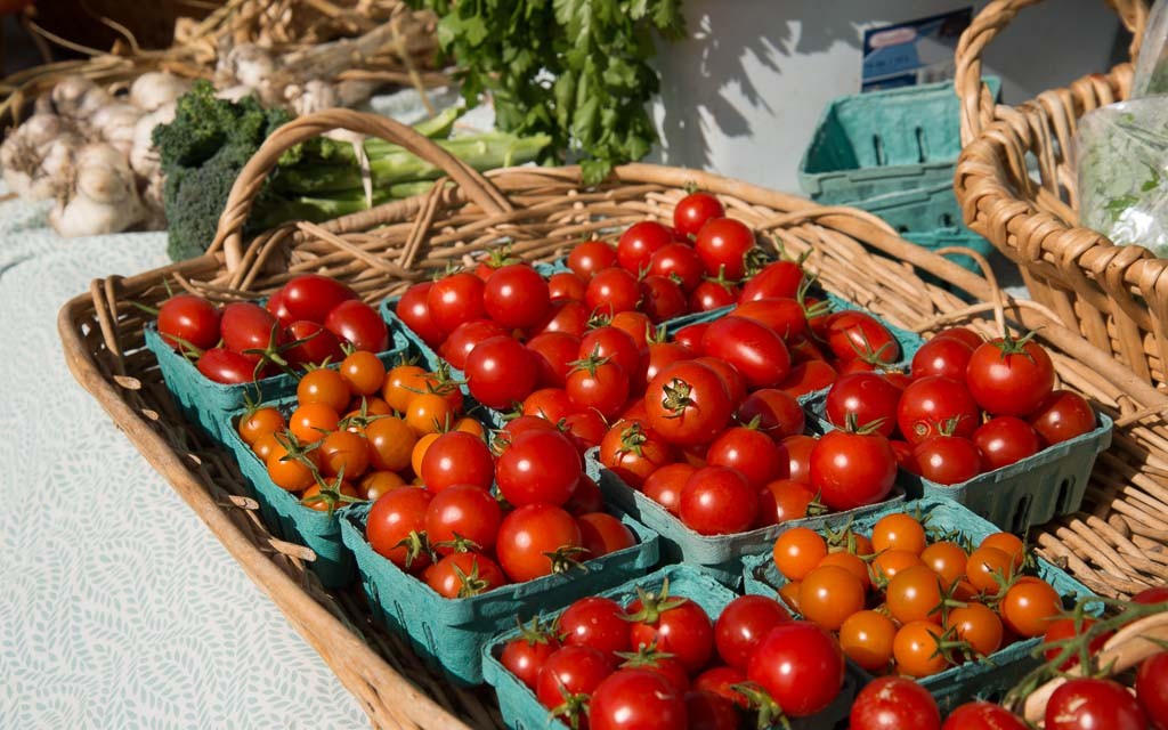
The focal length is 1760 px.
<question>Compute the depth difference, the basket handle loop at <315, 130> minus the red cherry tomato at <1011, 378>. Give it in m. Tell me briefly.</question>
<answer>Roughly 0.223 meters.</answer>
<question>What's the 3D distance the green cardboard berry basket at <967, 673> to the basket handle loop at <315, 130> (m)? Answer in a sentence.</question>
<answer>My estimate is 0.508 meters.</answer>
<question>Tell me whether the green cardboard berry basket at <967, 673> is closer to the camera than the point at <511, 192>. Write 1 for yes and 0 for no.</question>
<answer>1</answer>
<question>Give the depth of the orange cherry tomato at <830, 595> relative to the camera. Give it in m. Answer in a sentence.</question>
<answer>It's roughly 0.650 meters from the lens.</answer>
